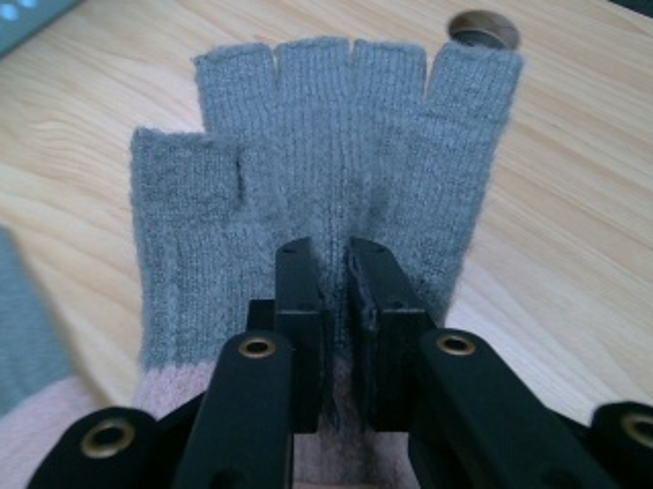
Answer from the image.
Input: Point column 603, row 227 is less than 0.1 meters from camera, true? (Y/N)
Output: N
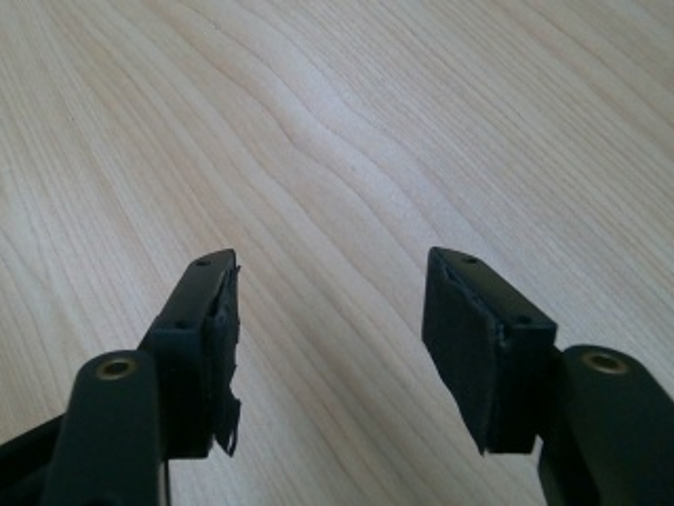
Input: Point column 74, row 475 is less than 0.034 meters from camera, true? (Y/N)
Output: N
